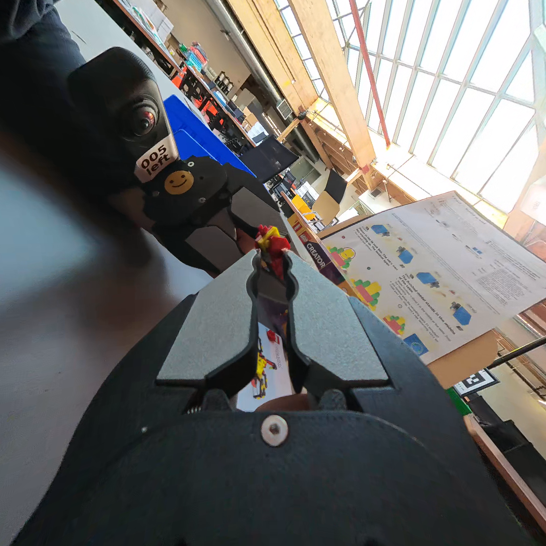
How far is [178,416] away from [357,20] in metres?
7.085

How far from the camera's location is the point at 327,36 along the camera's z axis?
4400 mm

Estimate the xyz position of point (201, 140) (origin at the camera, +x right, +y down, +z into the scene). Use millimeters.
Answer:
(-161, -297, 513)

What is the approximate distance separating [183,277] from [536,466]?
286.2 cm

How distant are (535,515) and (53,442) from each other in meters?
1.834

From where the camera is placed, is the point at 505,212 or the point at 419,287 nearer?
the point at 419,287

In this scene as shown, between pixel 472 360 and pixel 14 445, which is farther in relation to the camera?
pixel 472 360

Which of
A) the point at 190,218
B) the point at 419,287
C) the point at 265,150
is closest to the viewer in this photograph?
the point at 190,218

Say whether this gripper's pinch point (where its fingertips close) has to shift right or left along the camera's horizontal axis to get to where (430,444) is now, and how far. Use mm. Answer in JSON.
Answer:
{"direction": "right", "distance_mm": 36}

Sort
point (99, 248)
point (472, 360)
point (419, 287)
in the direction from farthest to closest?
point (419, 287)
point (472, 360)
point (99, 248)

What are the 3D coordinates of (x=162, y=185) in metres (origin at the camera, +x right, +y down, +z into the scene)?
(-0.094, -0.074, 0.194)

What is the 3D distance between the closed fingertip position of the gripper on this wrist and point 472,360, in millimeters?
385

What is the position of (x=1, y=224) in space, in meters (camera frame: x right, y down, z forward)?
(-0.193, -0.035, 0.163)

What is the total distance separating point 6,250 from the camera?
156 mm

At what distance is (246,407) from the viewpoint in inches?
8.86

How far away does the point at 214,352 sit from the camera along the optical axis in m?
0.071

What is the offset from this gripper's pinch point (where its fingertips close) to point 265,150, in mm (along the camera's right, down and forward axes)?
(-57, -888, 1538)

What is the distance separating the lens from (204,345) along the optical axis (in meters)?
0.073

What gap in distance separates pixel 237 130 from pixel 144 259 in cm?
442.0

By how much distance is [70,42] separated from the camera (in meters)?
0.208

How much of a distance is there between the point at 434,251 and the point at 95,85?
1.733ft

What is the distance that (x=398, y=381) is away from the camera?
6.4 centimetres

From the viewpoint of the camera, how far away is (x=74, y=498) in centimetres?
4.3

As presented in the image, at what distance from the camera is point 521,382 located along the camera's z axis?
15.437 feet

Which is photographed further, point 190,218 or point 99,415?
point 190,218

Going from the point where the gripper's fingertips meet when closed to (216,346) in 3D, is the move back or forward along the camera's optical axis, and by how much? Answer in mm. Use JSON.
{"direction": "back", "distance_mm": 80}

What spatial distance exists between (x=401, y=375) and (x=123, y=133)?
185 millimetres
